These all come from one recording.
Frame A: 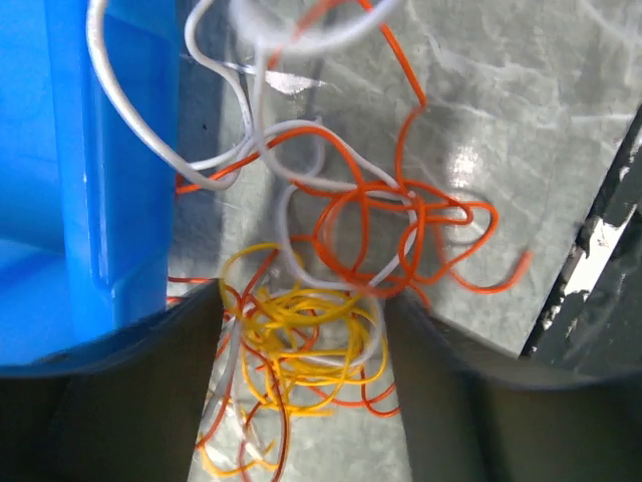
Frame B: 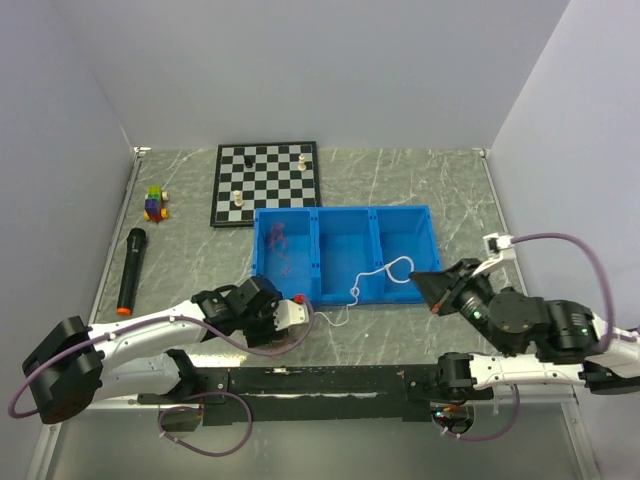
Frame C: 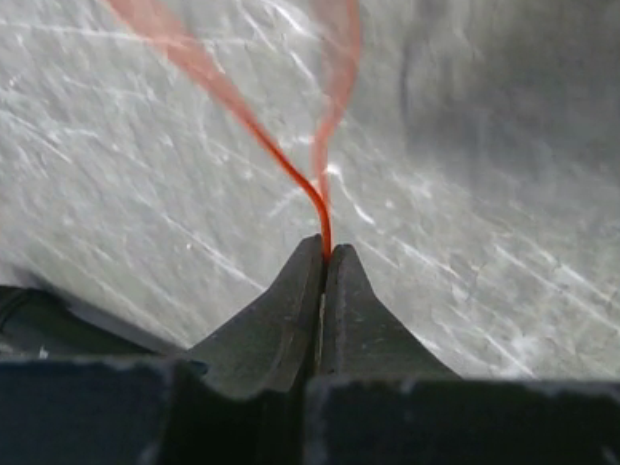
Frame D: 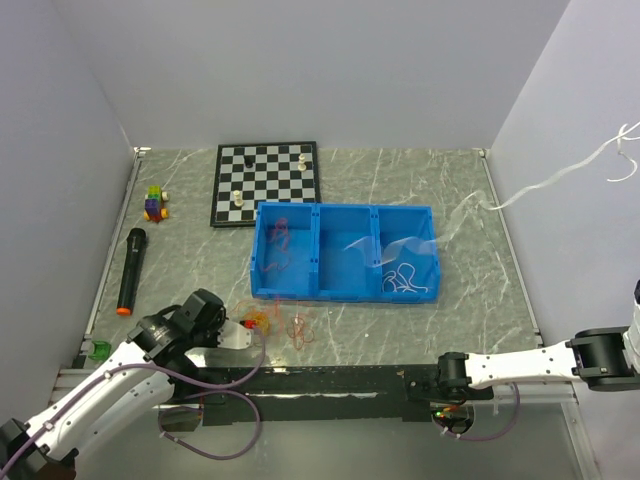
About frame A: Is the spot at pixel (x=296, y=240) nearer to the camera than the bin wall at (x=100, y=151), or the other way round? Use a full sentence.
Weighing the bin wall at (x=100, y=151) against the spot at pixel (x=296, y=240) for camera distance, the nearer is the bin wall at (x=100, y=151).
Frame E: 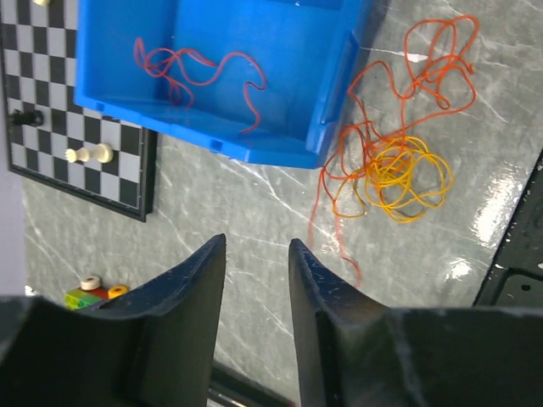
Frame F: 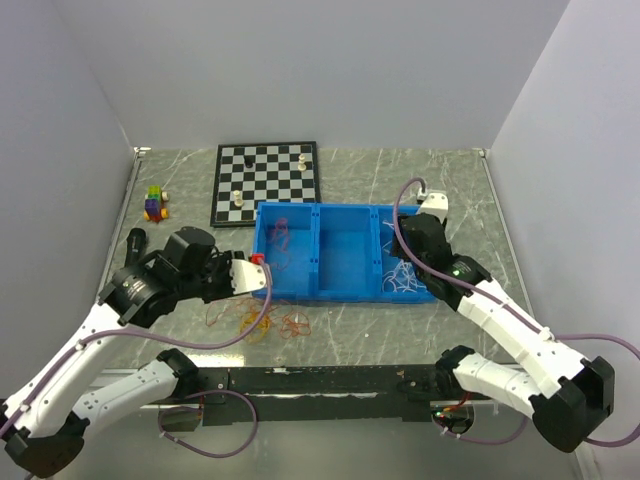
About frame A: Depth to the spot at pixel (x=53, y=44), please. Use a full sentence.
The z-distance from the camera to the spot at pixel (x=53, y=44) is 90 millimeters.
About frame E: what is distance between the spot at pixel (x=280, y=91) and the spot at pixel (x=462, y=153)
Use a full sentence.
Taking depth into account, the spot at pixel (x=280, y=91) and the spot at pixel (x=462, y=153) are 183 millimeters apart.
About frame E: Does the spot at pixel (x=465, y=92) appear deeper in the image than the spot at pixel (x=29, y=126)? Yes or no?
No
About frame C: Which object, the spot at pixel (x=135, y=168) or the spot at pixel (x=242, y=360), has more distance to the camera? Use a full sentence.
Out of the spot at pixel (x=135, y=168) and the spot at pixel (x=242, y=360), the one further from the camera is the spot at pixel (x=135, y=168).
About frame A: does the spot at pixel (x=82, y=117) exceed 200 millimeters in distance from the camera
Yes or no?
No
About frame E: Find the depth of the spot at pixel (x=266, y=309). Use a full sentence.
In camera coordinates, the spot at pixel (x=266, y=309) has a depth of 411 millimeters.
